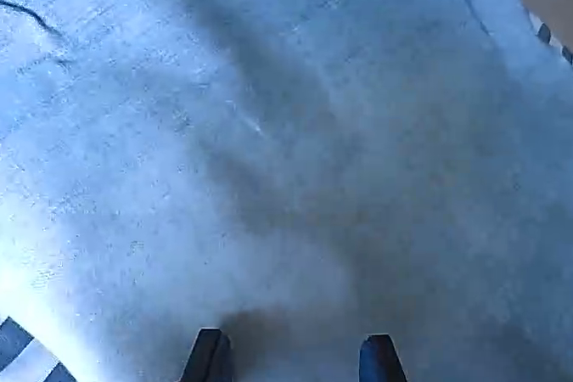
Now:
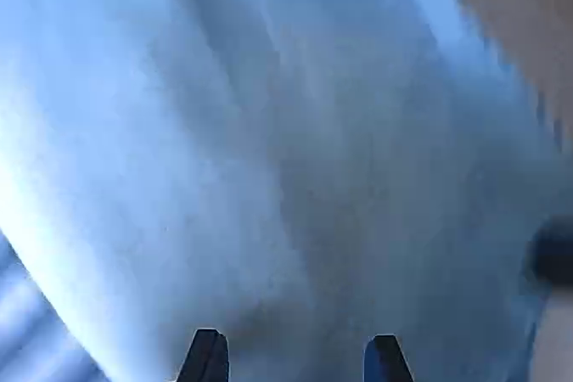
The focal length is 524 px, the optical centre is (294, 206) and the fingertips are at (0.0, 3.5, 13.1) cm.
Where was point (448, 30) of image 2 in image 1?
[512, 36]
